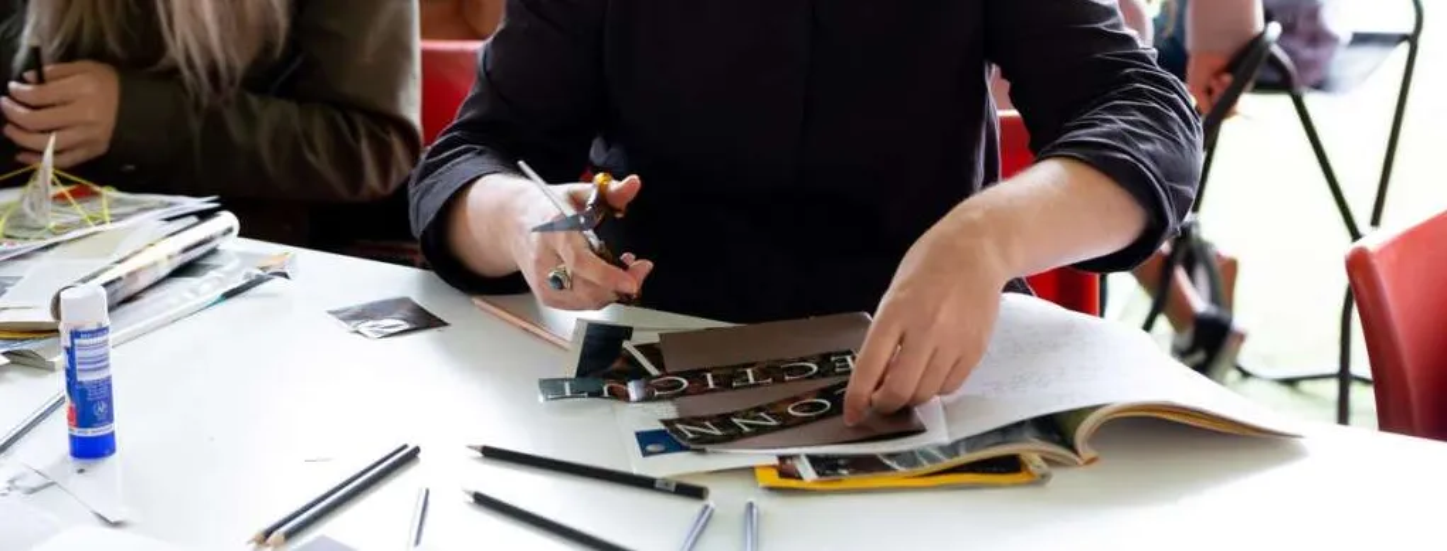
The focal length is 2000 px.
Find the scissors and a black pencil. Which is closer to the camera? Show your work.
Scissors: pixel (578, 224), depth ≈ 151.8 cm
Black pencil: pixel (594, 472), depth ≈ 132.8 cm
Depths: 132.8 < 151.8
Closer to the camera: black pencil
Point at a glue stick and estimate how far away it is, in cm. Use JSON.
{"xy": [87, 371], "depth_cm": 132.3}
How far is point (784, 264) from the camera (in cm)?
175.4
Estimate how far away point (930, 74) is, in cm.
173.7
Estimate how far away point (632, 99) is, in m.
1.801
